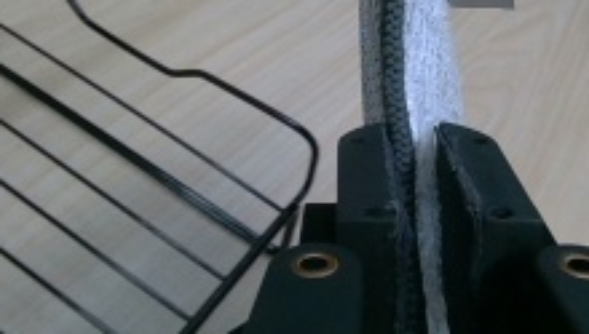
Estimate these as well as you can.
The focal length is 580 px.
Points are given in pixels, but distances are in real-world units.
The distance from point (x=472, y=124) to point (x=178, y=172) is 160 mm.
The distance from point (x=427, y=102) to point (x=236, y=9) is 239 mm.
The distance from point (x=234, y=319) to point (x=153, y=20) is 176 mm.
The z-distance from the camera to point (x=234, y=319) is 231 mm.
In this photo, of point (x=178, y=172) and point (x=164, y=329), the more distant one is point (x=178, y=172).
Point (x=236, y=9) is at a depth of 339 mm.
